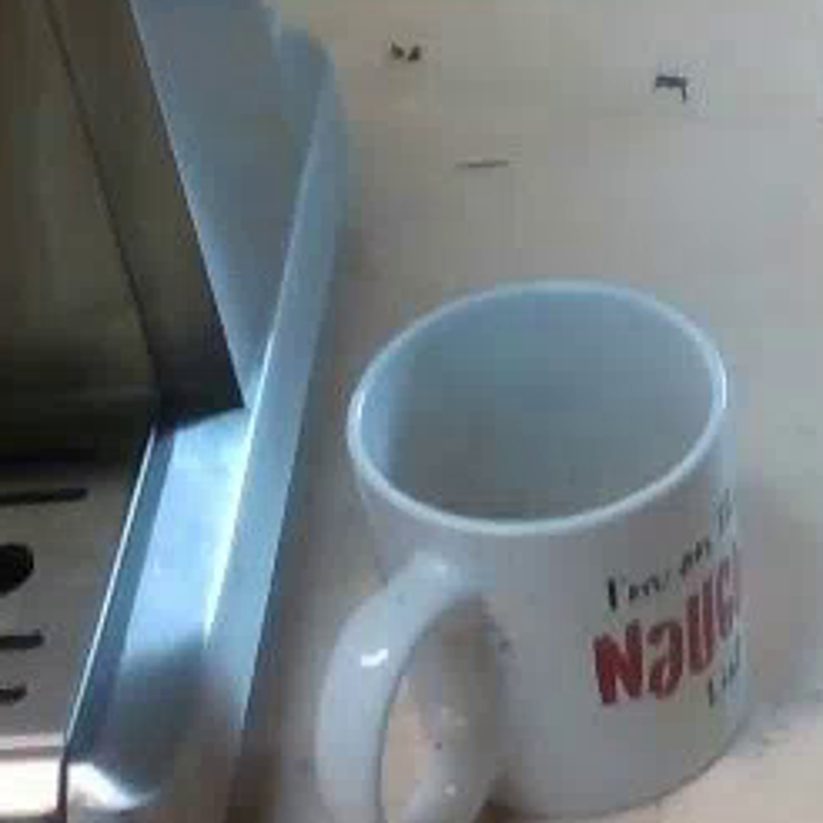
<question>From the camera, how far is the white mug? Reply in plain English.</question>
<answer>The range from the camera to the white mug is 408 millimetres.</answer>
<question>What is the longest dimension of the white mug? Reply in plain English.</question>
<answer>The span of the white mug along its longest direction is 121 millimetres.</answer>
